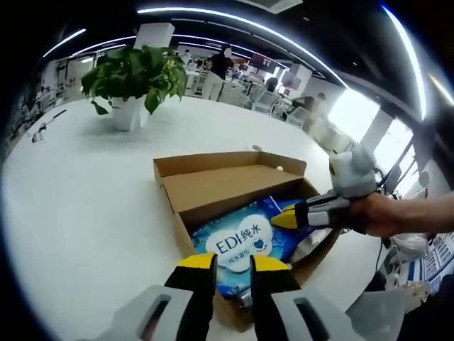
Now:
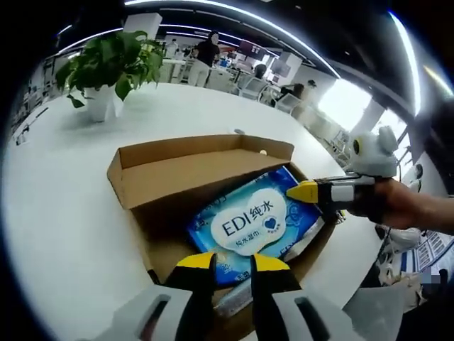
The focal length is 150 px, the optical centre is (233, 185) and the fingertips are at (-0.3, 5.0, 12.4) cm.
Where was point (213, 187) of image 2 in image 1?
[233, 202]
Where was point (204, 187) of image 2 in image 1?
[227, 201]
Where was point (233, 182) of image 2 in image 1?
[250, 198]
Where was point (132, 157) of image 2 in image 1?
[163, 168]
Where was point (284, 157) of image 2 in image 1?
[297, 173]
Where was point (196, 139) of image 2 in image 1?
[221, 155]
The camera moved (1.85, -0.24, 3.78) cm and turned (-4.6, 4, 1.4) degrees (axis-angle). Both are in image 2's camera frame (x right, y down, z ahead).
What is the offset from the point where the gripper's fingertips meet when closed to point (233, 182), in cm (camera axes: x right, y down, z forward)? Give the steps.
Match in image 1: (250, 198)
Lens distortion: small
Without the rotation = (250, 198) rotated by (4.6, -4, -1.4) degrees = (240, 186)
Disparity in x = 240 - 233 = 7 px, too small to triangulate
Depth ≈ 20.4 cm
Right of the camera = (x - centre x) · depth / focal length = (233 - 233) · 20.4 / 150 = 0.0 cm
Down from the camera = (y - centre y) · depth / focal length = (182 - 185) · 20.4 / 150 = -0.4 cm
From the fingertips = (right, down, depth) - fingertips = (0.0, -0.4, 20.4) - (-0.3, 5.0, 12.4) = (0.3, -5.4, 8.0) cm
Between the fingers? no
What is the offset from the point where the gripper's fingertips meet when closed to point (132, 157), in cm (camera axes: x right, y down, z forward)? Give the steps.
Match in image 1: (163, 168)
Lens distortion: too large to triangulate
Depth ≈ 22.1 cm
Right of the camera ≈ -18.3 cm
Down from the camera ≈ -5.0 cm
From the fingertips = (right, down, depth) - fingertips = (-18.3, -5.0, 22.1) - (-0.3, 5.0, 12.4) = (-18.0, -10.0, 9.7) cm
Between the fingers? no
